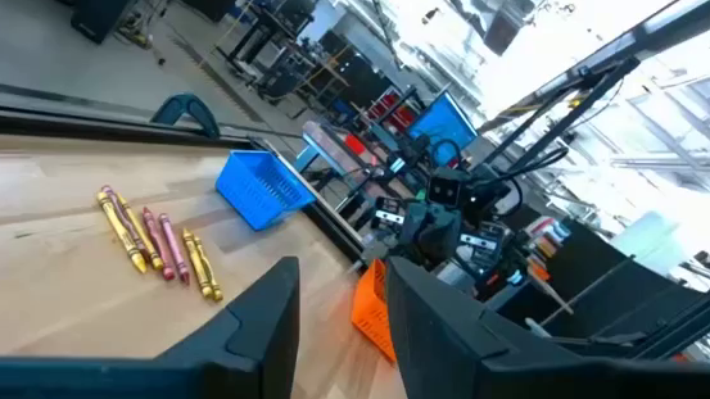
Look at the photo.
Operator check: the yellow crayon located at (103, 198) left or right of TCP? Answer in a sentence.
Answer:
To reach the yellow crayon located at (103, 198), the hand has to go left.
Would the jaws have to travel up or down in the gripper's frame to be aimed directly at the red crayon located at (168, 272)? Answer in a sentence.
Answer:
To aim directly at the red crayon located at (168, 272), the end effector must shift, in its own frame, down.
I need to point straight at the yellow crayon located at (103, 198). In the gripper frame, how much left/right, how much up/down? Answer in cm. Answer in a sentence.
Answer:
Aligning the claw with the yellow crayon located at (103, 198) in the gripper's own frame takes 19.9 cm left and 6.6 cm down.
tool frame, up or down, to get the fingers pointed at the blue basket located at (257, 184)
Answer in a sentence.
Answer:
In the gripper's frame, the vertical direction toward the blue basket located at (257, 184) is down.
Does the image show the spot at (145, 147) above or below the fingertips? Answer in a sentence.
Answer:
In the image, the spot at (145, 147) is above the fingertips.
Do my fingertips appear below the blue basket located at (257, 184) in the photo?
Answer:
Yes.
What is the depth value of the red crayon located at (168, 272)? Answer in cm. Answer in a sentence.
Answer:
The distance from the camera to the red crayon located at (168, 272) comes out to 36.5 cm.
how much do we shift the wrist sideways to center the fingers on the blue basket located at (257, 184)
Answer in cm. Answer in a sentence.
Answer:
In the left-right direction, the blue basket is displaced from the claw by 8.1 cm left.
